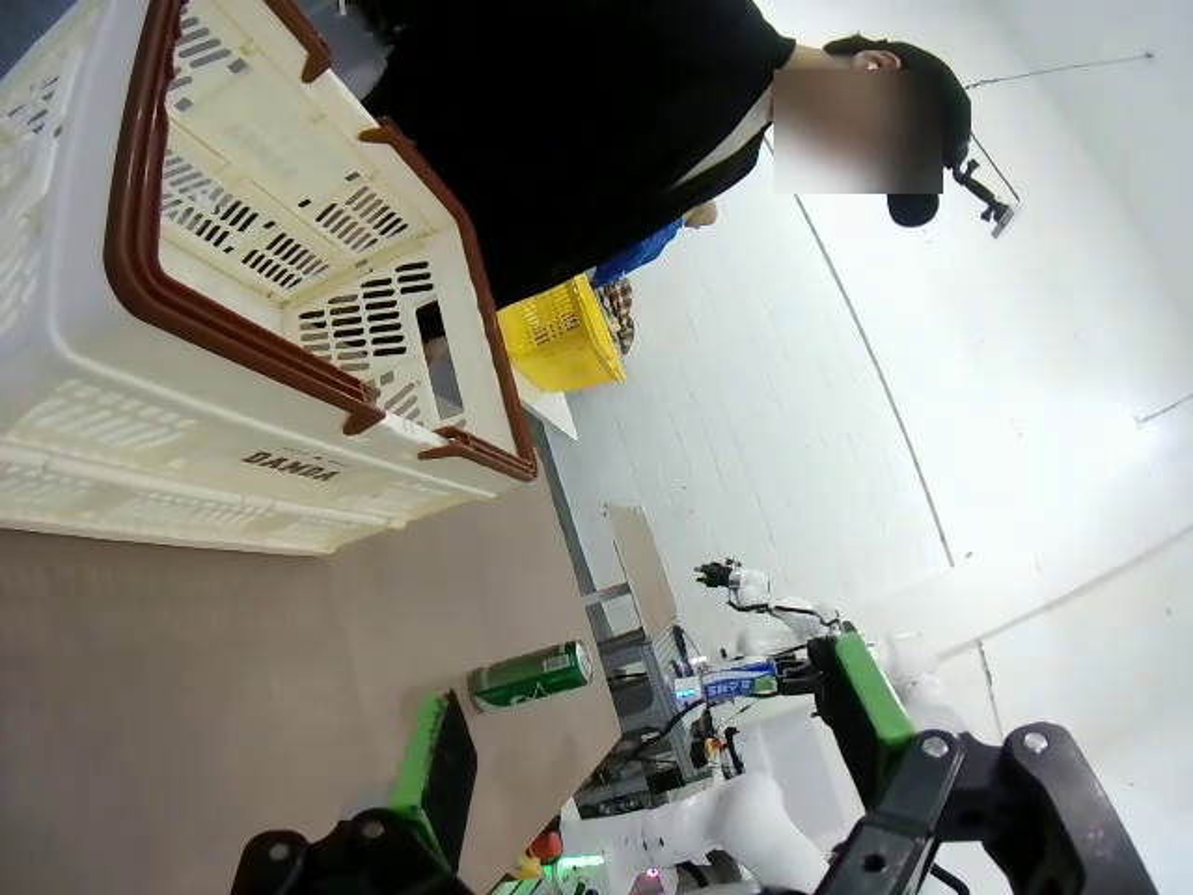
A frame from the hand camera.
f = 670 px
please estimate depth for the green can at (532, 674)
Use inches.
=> Somewhere near 27.2 in.
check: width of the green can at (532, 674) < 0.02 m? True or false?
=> False
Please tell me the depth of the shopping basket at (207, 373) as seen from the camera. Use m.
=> Roughly 0.198 m.
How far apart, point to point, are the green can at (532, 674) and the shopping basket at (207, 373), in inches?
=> My estimate is 21.7 in.
